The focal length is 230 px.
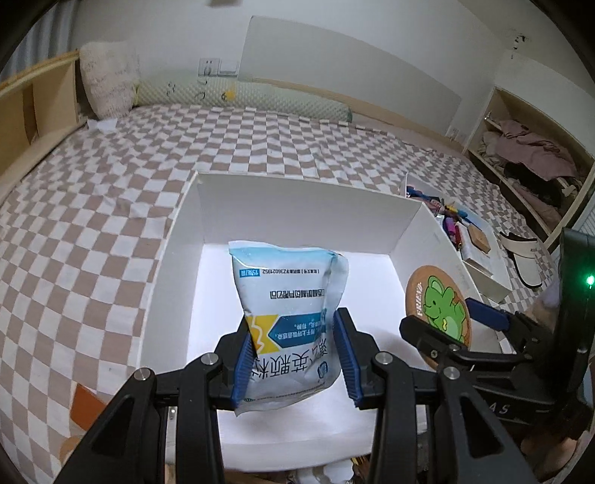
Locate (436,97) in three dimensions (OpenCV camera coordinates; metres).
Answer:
(0.742, -0.787, 0.902)

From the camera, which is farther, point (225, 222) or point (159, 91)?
point (159, 91)

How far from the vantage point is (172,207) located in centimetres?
34.1

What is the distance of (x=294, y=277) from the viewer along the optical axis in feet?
0.359

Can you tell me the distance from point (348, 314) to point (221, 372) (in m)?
0.067

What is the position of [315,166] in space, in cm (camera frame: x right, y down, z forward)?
(4.3, -17.7, 52.6)

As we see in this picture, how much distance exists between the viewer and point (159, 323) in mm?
137

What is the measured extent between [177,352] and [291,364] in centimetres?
13.2

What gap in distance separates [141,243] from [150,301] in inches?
8.24

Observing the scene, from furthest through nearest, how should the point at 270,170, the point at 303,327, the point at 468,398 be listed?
the point at 270,170, the point at 303,327, the point at 468,398

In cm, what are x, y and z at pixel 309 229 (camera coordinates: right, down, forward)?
(1.7, -1.7, 31.3)

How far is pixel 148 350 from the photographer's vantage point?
0.363ft

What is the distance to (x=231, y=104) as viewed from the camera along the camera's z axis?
727 mm

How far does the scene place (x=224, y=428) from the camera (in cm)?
15.9

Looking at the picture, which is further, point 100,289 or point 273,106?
point 273,106

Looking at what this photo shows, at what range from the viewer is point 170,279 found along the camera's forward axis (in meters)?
0.166

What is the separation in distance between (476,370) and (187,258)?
10.21 inches

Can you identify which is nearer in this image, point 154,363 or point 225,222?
point 154,363

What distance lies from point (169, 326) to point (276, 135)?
1.951 feet

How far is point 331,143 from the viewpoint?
0.673 meters

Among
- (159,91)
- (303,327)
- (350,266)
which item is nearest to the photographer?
(303,327)

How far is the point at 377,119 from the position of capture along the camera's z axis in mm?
1006

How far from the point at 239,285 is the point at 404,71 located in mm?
1225
